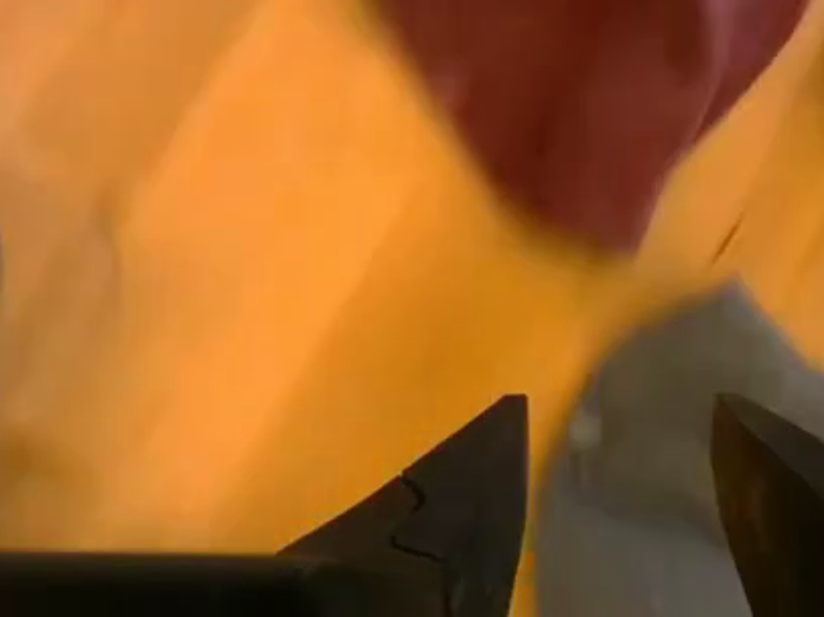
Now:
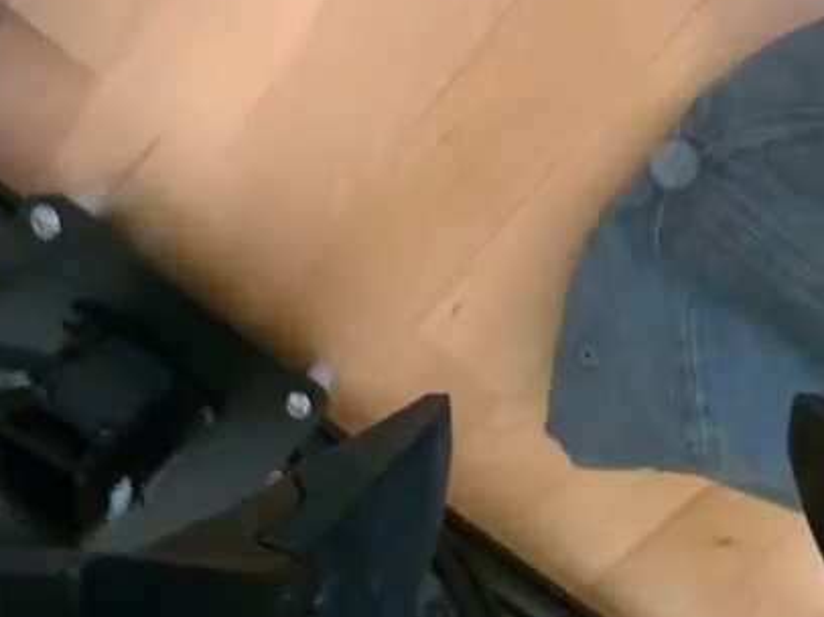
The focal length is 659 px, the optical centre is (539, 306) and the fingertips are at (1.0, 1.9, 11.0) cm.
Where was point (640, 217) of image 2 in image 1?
[571, 476]
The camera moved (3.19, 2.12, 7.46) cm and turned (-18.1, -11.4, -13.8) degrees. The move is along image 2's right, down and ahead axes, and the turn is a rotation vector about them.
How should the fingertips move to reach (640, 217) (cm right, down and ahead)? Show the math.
Match in image 1: (571, 476)
Lens distortion: small
With the camera's turn undone = (571, 476) rotated by (18.1, 11.4, 13.8) degrees = (685, 286)
Shift in y = 286 − 217 = 69 px
Pixels from centre = 286 − 306 = -20 px
Depth = (focal length × move down − pixels from centre × move ahead) ÷ shift = (659 × 2.12 − (-20) × 7.46) ÷ 69 = (1397.08 − (-149.2)) ÷ 69 = 1546.28 ÷ 69 = 22.4 cm
Right of the camera = (x − centre x) × depth ÷ focal length = (640 − 539) × 22.4 ÷ 659 = 3.4 cm
Down from the camera = (y − centre y) × depth ÷ focal length = (217 − 306) × 22.4 ÷ 659 = -3.0 cm
From the fingertips = (right, down, depth) − fingertips = (3.4, -3.0, 22.4) − (1.0, 1.9, 11.0) = (2.4, -4.9, 11.4) cm
If I closed now, would that point be between the fingertips? no
